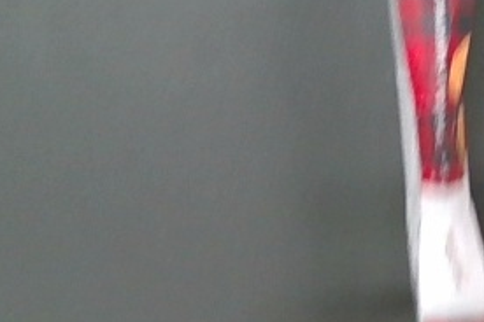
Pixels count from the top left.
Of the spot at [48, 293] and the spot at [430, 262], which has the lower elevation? The one that's lower is the spot at [48, 293].
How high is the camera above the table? The camera is 41.7cm above the table.
